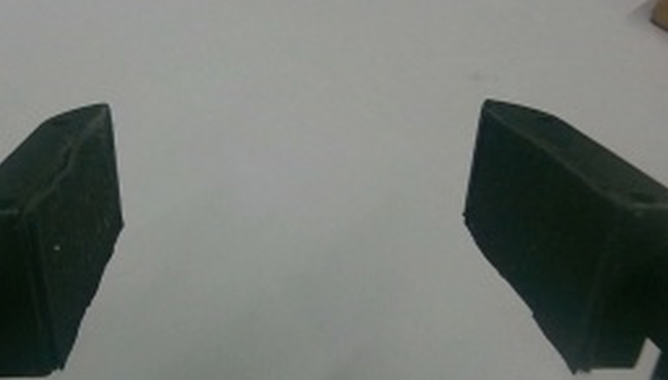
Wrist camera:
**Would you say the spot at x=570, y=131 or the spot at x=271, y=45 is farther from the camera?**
The spot at x=271, y=45.

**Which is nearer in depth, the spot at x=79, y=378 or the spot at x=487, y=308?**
The spot at x=79, y=378.

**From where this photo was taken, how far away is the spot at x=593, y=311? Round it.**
3 inches.

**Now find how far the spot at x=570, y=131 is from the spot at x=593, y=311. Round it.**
1 inch.

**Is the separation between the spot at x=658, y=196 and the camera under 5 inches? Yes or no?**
Yes.

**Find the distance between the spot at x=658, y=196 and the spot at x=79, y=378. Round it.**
5 inches.

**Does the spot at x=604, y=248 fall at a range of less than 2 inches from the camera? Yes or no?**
No.

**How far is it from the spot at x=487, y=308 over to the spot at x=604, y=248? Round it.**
4 inches.

